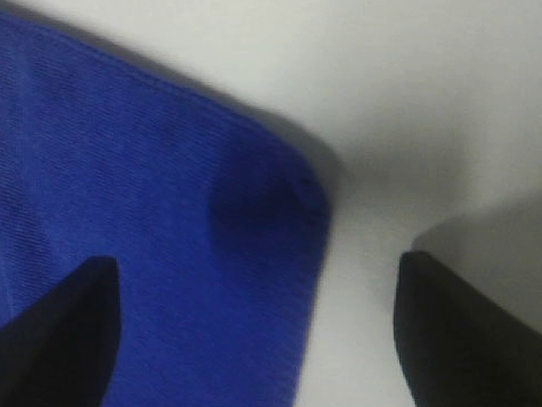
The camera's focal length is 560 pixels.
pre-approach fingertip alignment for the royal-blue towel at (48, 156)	left by 2.4 inches, then up by 0.4 inches
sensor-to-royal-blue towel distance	6.7 inches
